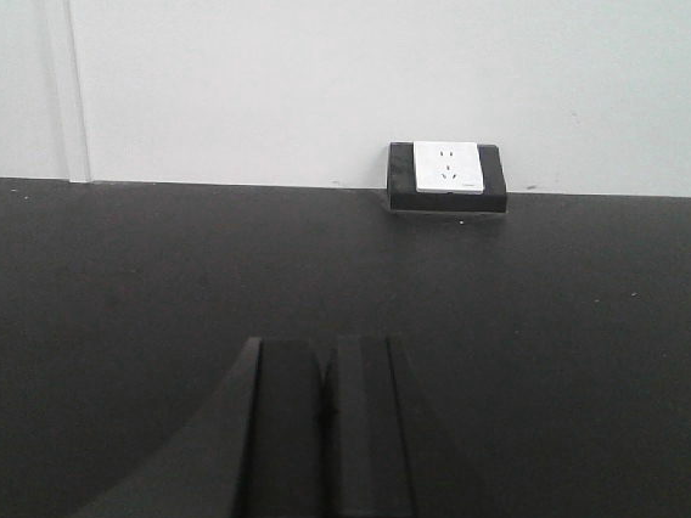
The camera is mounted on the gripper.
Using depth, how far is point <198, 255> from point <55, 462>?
Best guess: 28.7 cm.
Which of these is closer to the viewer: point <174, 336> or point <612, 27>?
Point <174, 336>, it seems.
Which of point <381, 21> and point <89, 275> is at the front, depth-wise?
Point <89, 275> is nearer the lens.
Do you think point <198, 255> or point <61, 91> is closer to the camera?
That would be point <198, 255>.
